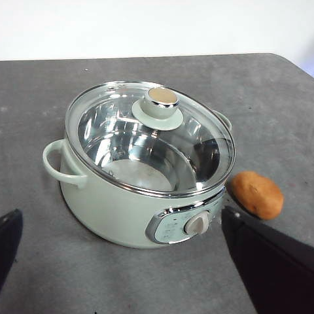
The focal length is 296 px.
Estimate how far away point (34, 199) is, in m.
0.47
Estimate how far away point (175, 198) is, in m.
0.34
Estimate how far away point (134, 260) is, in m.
0.42
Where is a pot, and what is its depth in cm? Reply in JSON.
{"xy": [124, 203], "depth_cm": 34.5}
